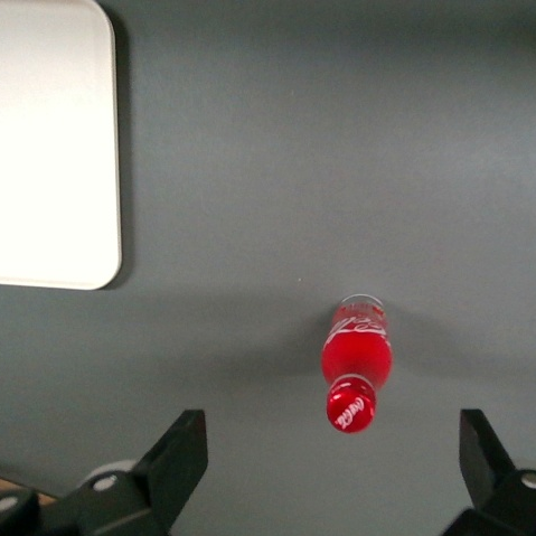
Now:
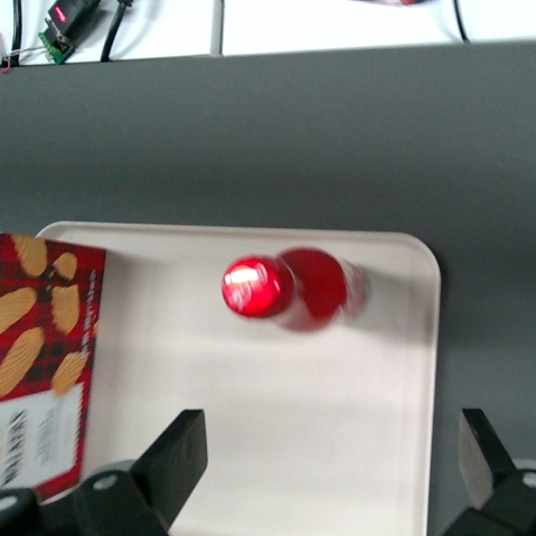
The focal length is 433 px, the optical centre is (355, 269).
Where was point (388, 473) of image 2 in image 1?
[90, 213]
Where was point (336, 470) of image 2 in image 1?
[47, 213]
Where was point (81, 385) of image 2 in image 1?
out of view
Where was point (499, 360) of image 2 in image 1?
[173, 112]
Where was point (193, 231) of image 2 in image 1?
out of view
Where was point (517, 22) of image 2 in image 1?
out of view
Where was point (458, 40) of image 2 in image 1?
out of view
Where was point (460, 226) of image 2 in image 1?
out of view
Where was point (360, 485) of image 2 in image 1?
[68, 223]
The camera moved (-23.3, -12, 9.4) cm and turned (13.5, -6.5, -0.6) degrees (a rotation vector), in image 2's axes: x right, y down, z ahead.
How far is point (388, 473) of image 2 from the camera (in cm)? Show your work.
Match in image 1: (90, 213)
Lens distortion: small
With the camera's turn undone = (90, 213) rotated by (-13.5, 6.5, 0.6) degrees = (154, 314)
Parallax in x = 154 - 388 = -234 px
Pixels from centre = 154 - 355 = -201 px
Depth = (focal length * move right - pixels from centre * move ahead) / parallax = (433 * (-23.3) - (-201) * 9.4) / (-234) = (-10088.9 - (-1889.4)) / (-234) = -8199.5 / (-234) = 35.0 cm
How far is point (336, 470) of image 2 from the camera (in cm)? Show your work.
Match in image 1: (47, 213)
Lens distortion: small
With the camera's turn undone = (47, 213) rotated by (-13.5, 6.5, 0.6) degrees = (117, 313)
Parallax in x = 117 - 336 = -219 px
Pixels from centre = 117 - 355 = -238 px
Depth = (focal length * move right - pixels from centre * move ahead) / parallax = (433 * (-23.3) - (-238) * 9.4) / (-219) = (-10088.9 - (-2237.2)) / (-219) = -7851.7 / (-219) = 35.9 cm
